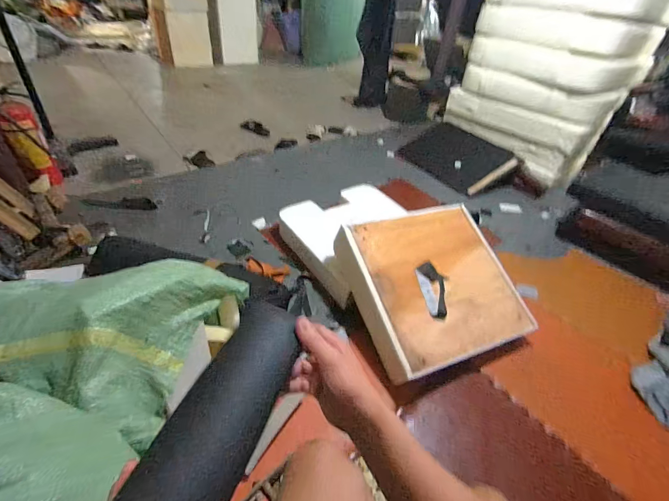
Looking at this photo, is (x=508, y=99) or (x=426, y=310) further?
(x=508, y=99)

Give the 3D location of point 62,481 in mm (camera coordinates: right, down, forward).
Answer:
(-316, 269, 390)

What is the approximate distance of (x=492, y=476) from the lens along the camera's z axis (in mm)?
966

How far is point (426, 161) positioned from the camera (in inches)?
85.31

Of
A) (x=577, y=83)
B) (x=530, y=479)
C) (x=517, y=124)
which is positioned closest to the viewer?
(x=530, y=479)

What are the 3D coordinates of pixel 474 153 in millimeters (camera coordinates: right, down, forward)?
(889, -616, 2128)

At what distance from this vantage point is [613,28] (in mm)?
1675

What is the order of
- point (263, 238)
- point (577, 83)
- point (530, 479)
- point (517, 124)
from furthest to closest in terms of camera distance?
point (517, 124)
point (577, 83)
point (263, 238)
point (530, 479)

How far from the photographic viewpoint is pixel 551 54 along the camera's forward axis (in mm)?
1760

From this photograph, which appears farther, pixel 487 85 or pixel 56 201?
pixel 487 85

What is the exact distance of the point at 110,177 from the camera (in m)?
1.79

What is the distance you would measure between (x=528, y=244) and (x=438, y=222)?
72.0 centimetres

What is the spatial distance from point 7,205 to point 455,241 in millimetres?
1701

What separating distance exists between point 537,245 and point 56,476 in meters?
1.90

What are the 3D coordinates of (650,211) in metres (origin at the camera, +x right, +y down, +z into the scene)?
(1.469, -0.181, 1.564)

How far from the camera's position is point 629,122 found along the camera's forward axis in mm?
2023

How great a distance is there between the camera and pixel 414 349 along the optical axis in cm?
96.4

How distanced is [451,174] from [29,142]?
7.154ft

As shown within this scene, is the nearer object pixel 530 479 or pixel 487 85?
pixel 530 479

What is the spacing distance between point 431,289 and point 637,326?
3.336ft

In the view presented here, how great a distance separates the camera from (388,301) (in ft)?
3.30

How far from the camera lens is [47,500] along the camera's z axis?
37.0 cm

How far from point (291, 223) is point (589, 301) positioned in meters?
1.42
